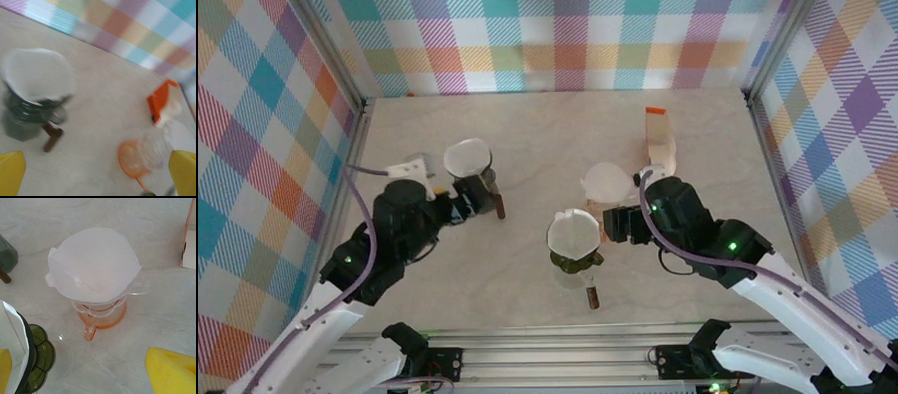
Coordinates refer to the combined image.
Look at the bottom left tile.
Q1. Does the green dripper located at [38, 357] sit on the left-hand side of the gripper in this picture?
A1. Yes.

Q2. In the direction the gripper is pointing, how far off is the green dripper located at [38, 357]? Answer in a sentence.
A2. It's 9.3 cm.

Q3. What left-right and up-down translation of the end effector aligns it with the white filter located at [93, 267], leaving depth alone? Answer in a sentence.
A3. Move 2.2 cm to the right and 1.2 cm up to align with the white filter located at [93, 267].

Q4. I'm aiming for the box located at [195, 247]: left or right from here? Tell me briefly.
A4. Right, I think.

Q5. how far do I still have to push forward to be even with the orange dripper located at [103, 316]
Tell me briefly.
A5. Roughly 14.4 cm ahead of the tips.

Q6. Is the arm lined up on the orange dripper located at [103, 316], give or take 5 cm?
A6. No.

